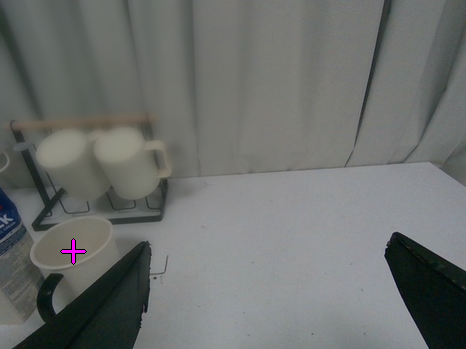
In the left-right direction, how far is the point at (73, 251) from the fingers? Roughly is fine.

23cm left

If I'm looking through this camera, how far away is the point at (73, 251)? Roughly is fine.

~40cm

